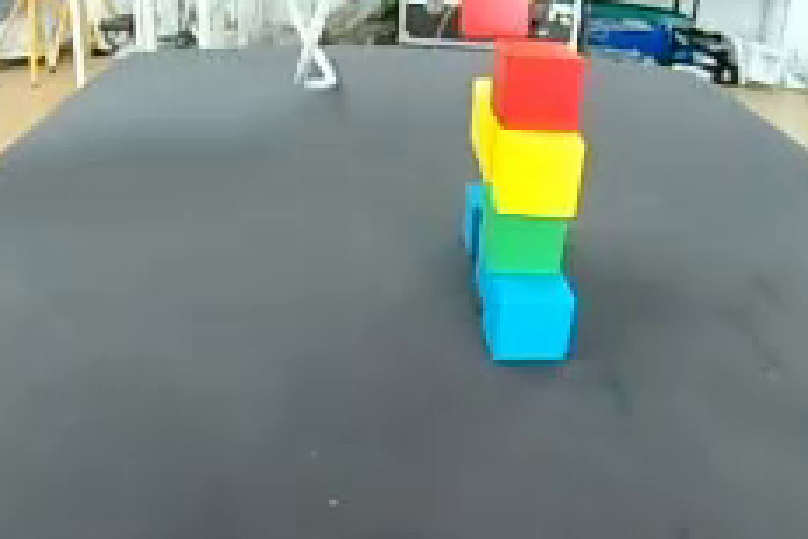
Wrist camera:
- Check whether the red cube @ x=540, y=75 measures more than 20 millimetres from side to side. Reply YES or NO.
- YES.
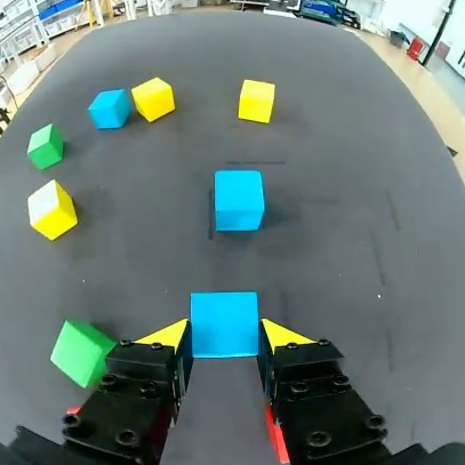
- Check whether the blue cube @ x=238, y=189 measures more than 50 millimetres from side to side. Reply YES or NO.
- NO.
